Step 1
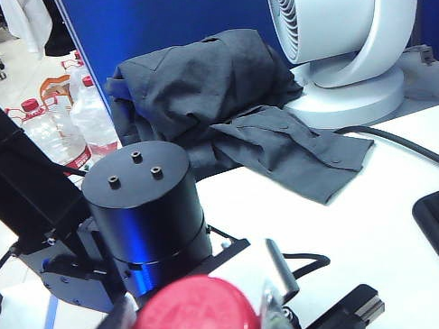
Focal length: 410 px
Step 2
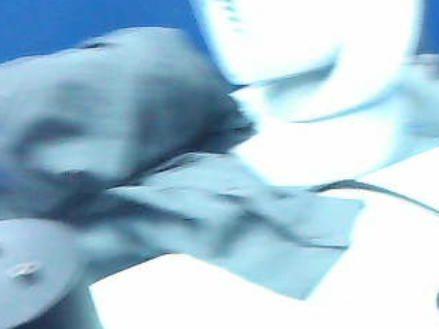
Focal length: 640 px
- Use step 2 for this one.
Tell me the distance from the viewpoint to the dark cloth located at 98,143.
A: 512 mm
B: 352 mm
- A
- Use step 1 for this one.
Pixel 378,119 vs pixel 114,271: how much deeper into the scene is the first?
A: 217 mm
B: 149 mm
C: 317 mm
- C
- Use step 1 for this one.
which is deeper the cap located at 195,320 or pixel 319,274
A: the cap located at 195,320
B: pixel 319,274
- B
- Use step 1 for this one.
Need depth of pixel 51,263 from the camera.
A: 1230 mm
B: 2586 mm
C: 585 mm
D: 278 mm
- D
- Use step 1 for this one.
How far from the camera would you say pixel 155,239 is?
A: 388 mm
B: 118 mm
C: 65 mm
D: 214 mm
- D
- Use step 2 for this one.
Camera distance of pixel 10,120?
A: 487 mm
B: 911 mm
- A
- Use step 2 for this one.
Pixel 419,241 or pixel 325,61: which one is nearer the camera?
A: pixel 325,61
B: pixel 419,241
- B
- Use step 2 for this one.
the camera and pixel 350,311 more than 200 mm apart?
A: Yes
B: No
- A
